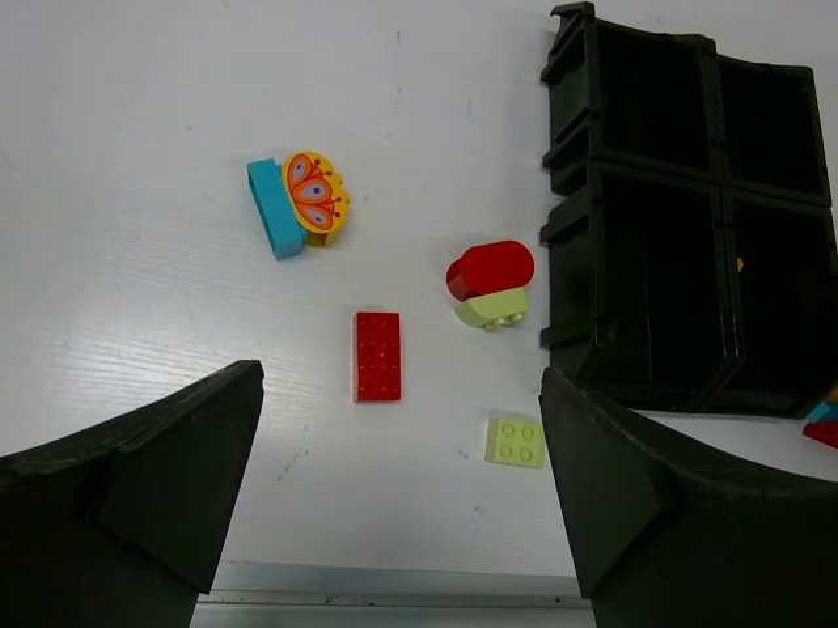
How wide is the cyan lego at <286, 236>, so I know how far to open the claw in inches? 0.9
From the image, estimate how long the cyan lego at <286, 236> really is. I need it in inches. 2.7
